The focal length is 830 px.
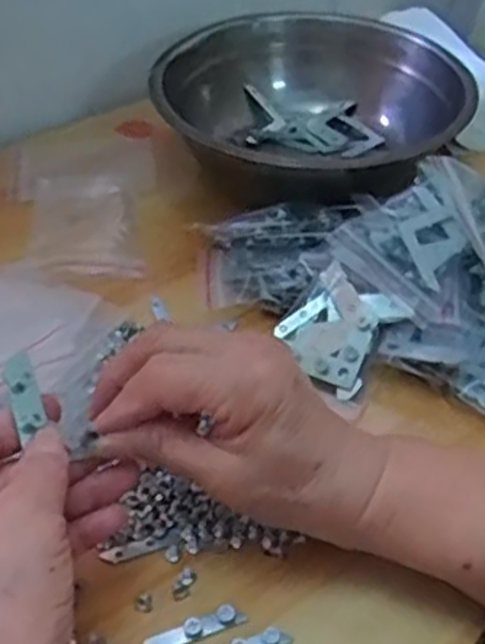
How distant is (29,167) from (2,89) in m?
0.063

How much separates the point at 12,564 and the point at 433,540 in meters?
0.154

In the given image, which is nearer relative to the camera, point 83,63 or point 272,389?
point 272,389

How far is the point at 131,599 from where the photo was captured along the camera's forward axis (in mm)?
348

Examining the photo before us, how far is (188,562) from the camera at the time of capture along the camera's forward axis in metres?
0.361

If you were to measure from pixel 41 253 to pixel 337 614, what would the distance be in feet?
0.925

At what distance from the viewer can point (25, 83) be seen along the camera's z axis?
0.614 metres

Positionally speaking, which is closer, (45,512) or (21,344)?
(45,512)

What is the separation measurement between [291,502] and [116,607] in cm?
9.2

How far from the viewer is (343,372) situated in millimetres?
428

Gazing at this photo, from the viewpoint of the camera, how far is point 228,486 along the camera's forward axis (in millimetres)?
317

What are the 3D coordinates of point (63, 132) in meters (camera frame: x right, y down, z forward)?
(-0.137, -0.144, 0.634)

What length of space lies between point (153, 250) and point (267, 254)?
7.9 cm

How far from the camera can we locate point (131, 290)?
495mm

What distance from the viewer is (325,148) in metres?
0.607

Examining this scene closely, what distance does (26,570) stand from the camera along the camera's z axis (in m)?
0.253

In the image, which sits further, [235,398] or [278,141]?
[278,141]

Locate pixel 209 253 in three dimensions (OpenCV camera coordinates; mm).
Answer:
(-20, -42, 508)

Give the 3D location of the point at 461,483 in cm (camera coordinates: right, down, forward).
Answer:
(8.5, 6.3, 31.9)

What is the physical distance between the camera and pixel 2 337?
440 millimetres

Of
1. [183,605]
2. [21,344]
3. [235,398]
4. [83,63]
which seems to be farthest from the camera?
[83,63]

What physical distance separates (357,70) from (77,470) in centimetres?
42.3

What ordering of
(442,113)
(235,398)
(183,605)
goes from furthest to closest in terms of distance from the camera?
(442,113) → (183,605) → (235,398)
